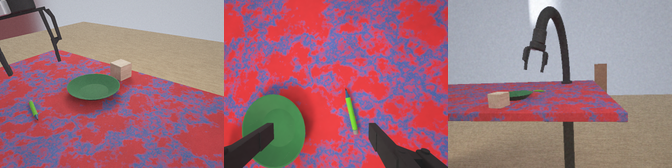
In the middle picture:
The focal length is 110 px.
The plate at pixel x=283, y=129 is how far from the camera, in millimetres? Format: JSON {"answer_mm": 253}
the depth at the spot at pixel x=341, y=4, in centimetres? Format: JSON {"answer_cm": 25.2}
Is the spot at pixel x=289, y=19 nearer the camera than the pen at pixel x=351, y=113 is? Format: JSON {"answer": false}
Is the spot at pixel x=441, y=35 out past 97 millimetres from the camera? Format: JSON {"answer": true}
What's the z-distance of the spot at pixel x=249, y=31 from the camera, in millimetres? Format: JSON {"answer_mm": 296}
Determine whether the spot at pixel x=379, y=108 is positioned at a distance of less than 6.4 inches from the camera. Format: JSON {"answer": false}
